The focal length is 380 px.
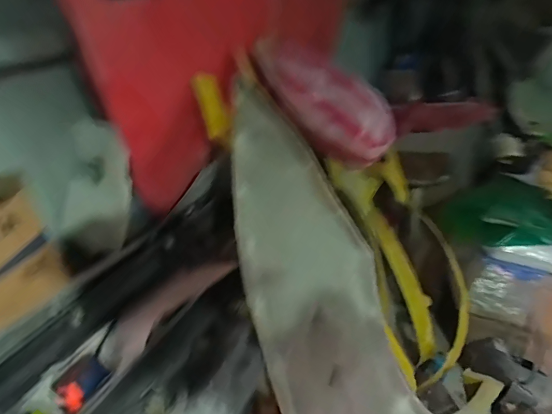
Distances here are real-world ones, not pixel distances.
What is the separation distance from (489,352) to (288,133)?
128.4cm

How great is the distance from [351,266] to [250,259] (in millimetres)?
238

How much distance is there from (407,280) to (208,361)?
2.743 feet

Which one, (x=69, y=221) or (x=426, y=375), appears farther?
(x=426, y=375)

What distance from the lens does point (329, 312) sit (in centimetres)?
86.4

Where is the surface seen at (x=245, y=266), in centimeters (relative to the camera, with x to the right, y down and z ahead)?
(-6.3, 12.4, 79.6)

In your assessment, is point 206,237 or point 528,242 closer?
point 206,237

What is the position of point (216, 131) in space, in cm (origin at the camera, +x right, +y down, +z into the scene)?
(-16.0, -20.3, 102.0)

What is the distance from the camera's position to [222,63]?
3.662 ft

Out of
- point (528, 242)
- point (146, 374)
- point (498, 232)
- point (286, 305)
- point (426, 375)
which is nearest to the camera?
point (146, 374)

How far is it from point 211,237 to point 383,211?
913 mm

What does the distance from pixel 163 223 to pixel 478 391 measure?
1135mm

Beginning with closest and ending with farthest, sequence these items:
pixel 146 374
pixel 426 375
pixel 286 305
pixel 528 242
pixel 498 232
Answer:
pixel 146 374
pixel 286 305
pixel 528 242
pixel 498 232
pixel 426 375

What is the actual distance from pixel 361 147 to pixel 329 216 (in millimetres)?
326

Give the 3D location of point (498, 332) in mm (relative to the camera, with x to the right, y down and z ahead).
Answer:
(902, 509, 1549)

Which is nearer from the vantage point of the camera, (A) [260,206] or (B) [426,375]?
(A) [260,206]

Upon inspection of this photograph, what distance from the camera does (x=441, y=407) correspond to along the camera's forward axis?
5.326 ft

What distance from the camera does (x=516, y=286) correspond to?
4.546ft

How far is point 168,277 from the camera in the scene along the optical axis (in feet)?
2.955

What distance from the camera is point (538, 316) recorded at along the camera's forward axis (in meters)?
1.452

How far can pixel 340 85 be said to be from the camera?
1064mm

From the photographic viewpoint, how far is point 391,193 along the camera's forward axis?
1.568 meters

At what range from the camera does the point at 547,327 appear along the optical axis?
1.470 meters
